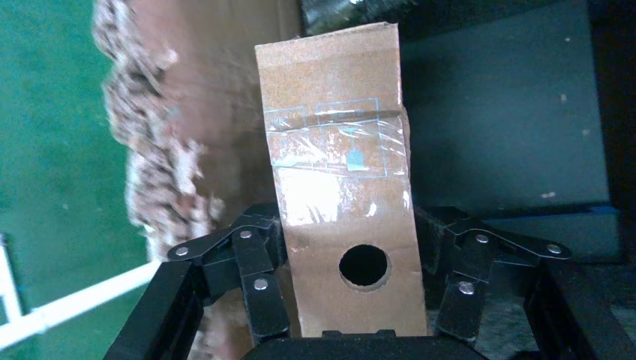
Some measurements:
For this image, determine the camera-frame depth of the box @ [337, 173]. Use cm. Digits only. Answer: 12.8
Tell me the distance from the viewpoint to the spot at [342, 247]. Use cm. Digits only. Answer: 13.1
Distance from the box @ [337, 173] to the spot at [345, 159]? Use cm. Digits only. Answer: 0.6
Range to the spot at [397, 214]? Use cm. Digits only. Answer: 12.8
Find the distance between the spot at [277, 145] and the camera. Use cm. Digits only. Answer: 13.0
